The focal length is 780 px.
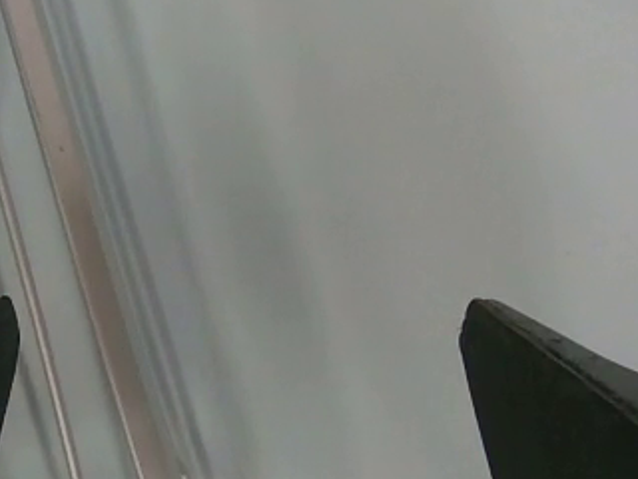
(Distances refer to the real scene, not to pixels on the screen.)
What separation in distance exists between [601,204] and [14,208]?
0.215m

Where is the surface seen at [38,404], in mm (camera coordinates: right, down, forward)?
(-104, 60, 279)

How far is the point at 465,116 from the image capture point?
11.37 inches

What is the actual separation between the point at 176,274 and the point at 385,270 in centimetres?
7.6

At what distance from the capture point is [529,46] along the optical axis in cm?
29.0

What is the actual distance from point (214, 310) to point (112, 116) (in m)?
0.080

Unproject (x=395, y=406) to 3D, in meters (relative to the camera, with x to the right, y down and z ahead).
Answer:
(0.026, 0.059, 0.287)

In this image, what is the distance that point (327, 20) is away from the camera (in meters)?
0.285

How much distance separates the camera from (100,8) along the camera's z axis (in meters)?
0.280

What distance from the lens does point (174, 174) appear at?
0.282m

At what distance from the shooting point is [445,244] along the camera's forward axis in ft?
0.946

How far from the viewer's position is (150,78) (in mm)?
281

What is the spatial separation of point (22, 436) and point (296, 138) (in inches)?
5.85

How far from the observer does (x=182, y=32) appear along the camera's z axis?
28.2cm

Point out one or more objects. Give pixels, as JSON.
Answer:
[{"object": "side bar", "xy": [66, 202]}]
